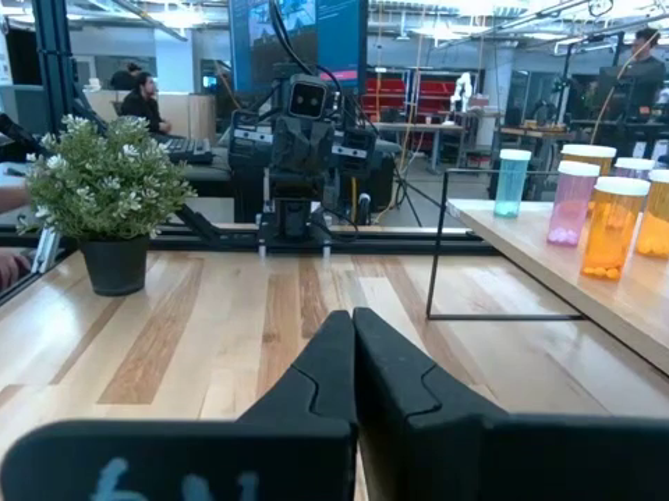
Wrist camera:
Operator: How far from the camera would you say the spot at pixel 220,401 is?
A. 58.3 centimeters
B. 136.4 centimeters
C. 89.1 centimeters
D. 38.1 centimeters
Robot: D. 38.1 centimeters
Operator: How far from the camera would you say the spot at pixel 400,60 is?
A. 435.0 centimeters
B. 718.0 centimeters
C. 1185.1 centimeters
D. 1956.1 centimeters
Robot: A. 435.0 centimeters
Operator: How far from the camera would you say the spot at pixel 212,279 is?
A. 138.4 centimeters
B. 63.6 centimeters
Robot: B. 63.6 centimeters
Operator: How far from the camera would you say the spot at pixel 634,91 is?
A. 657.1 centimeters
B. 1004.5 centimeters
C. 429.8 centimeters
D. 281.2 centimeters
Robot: C. 429.8 centimeters
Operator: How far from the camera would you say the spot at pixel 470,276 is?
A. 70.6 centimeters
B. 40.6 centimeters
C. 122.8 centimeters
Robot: A. 70.6 centimeters
